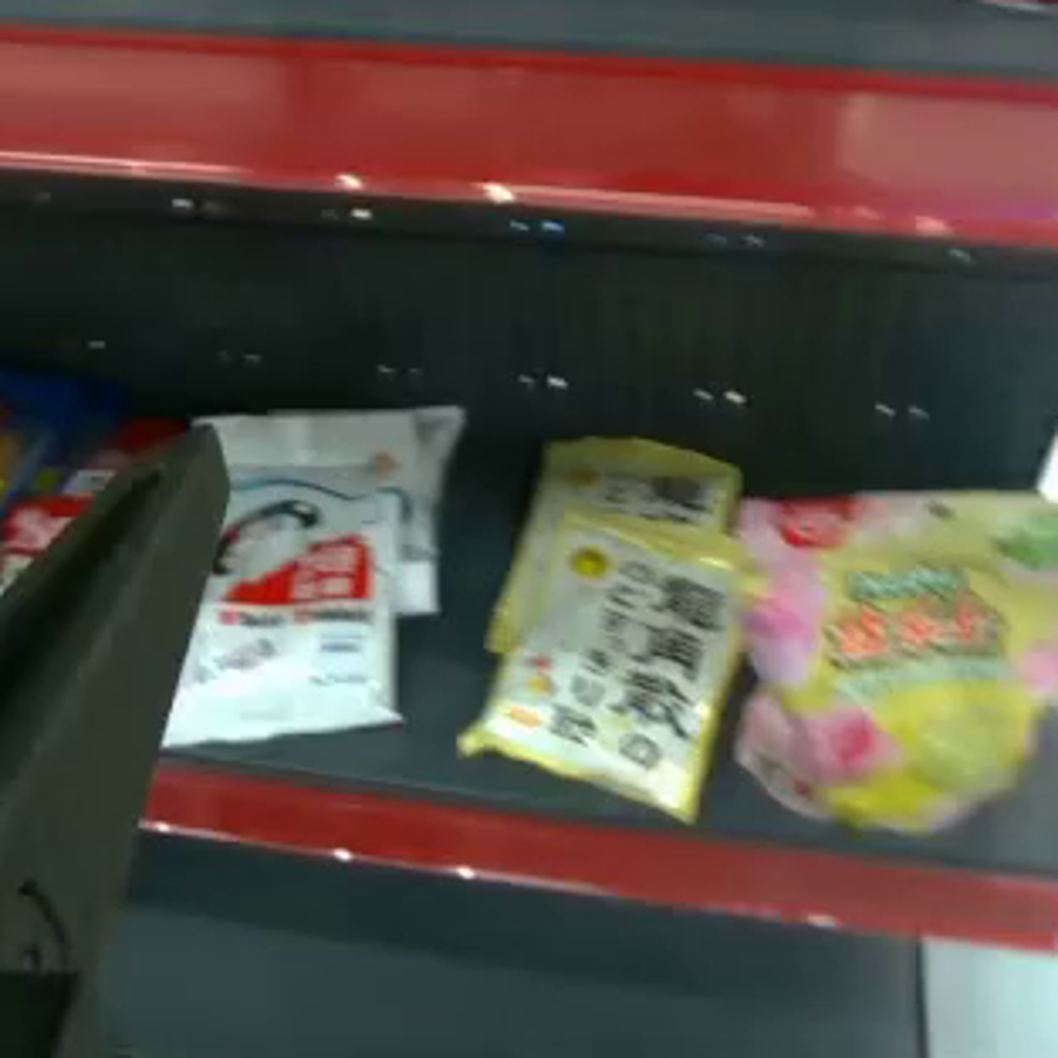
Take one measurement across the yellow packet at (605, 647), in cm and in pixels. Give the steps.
Real span ≈ 12.1 cm
Endpoints: (528, 623), (728, 685)
Span in the image = sqrt((728 - 528)^2 + (685 - 623)^2) = 209 px
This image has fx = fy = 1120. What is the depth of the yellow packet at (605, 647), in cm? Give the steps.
Distance from the camera = focal length * real span / span in the image = 1120 * 12.1 / 209 = 64.8 cm
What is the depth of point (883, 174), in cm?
29.3
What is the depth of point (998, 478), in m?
0.774
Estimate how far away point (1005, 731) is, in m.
0.555
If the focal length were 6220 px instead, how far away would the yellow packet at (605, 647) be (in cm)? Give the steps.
Distance from the camera = focal length * real span / span in the image = 6220 * 12.1 / 209 = 360.1 cm
